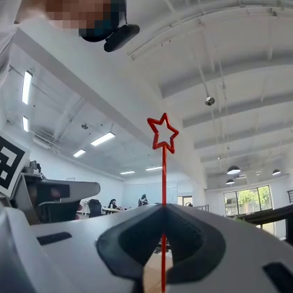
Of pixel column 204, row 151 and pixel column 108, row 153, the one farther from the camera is pixel column 108, row 153.
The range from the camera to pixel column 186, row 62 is 1.74 m.
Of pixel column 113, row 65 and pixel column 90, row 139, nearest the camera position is pixel column 113, row 65.
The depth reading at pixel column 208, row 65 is 1.67 m.
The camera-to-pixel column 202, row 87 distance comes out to 2.09 m.
